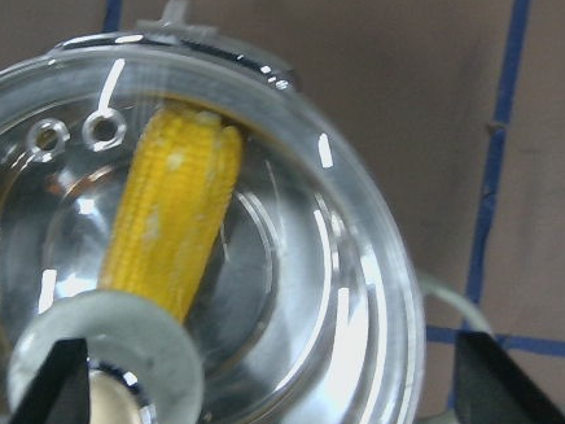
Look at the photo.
<question>What's the offset between my fingertips and the lid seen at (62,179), per axis of my own frame?</question>
<answer>3.9 inches left, 0.7 inches up and 6.4 inches forward.</answer>
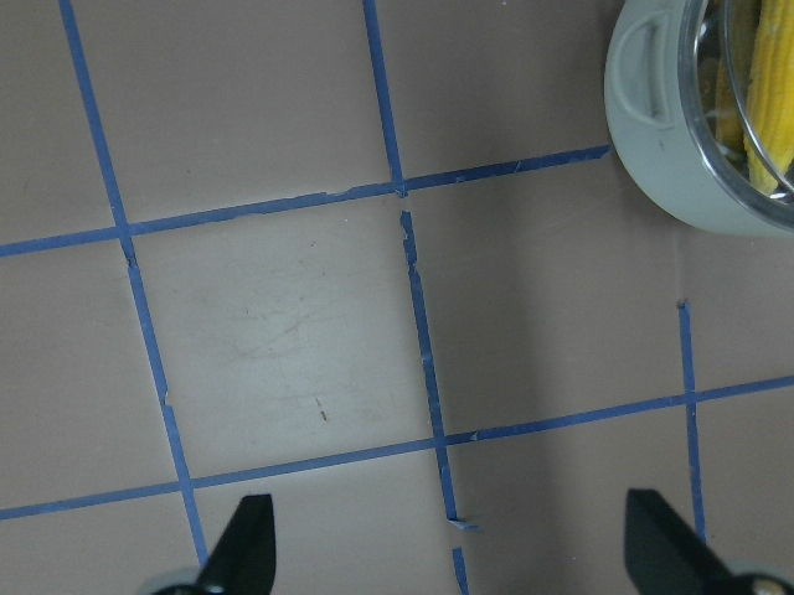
<question>What's the offset between my fingertips and the corn seen at (771,98), per axis of my own frame?</question>
<answer>10.1 inches right, 6.9 inches up and 10.8 inches forward.</answer>
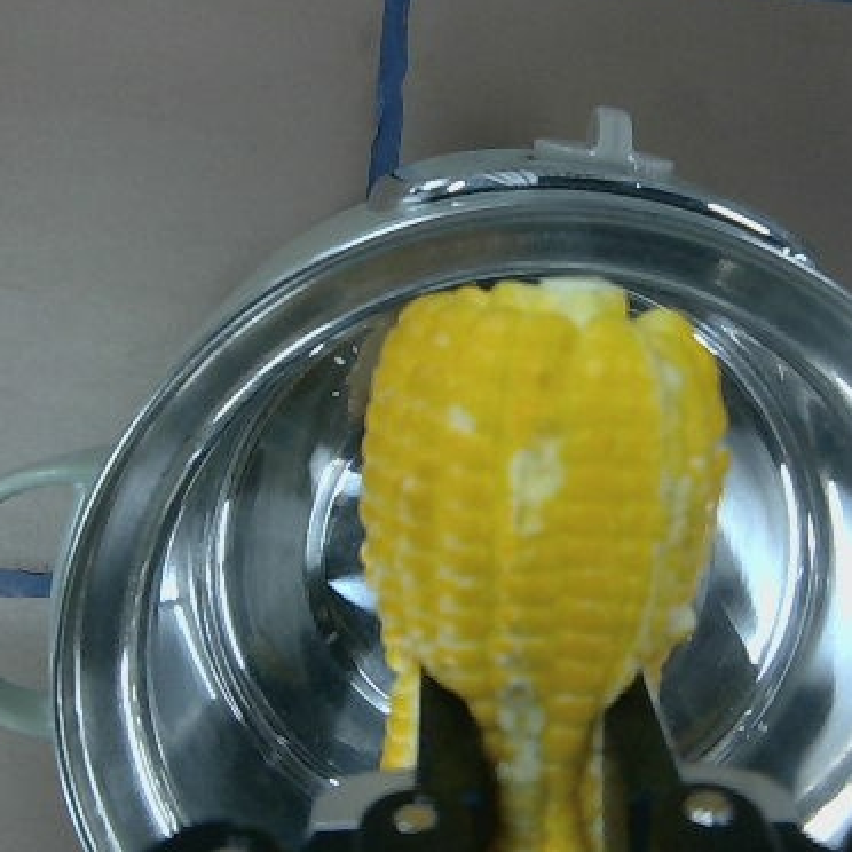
<question>What's the offset between my fingertips and the corn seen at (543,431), per axis of my own frame?</question>
<answer>0.0 inches right, 1.8 inches up and 0.4 inches back.</answer>
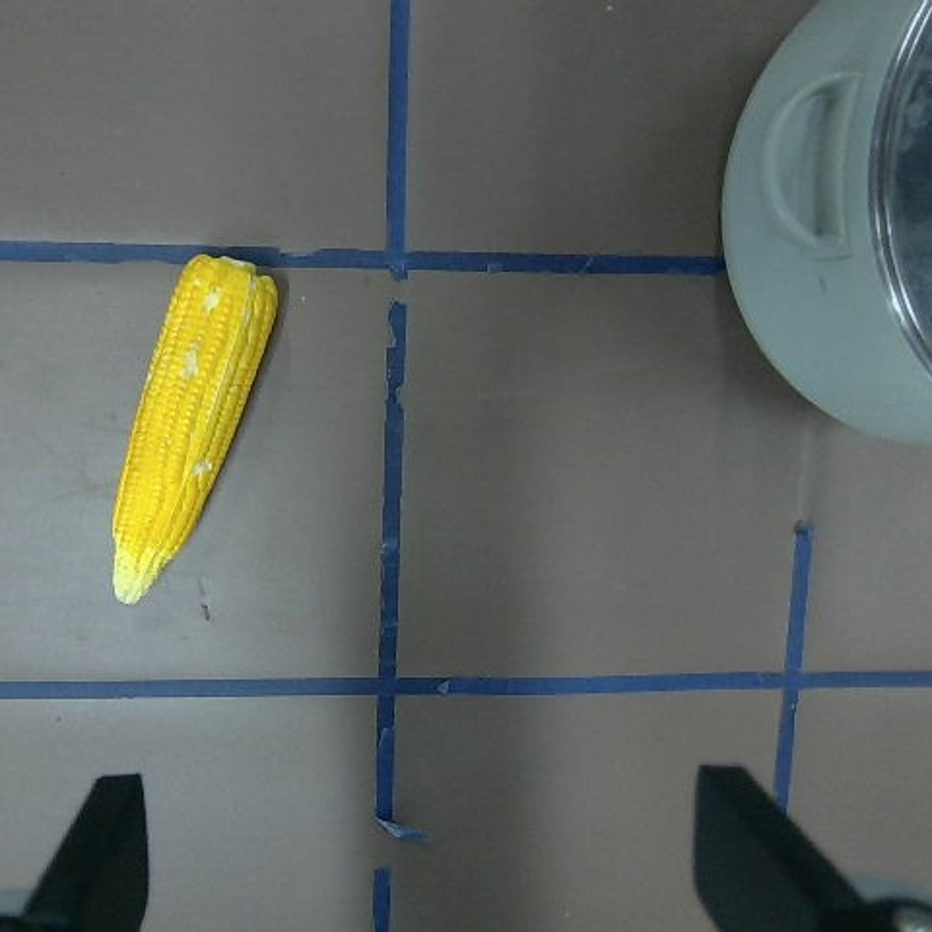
<question>What's the offset between my fingertips and the corn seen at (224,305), per axis of my own frame?</question>
<answer>2.8 inches left, 4.2 inches up and 11.4 inches forward.</answer>
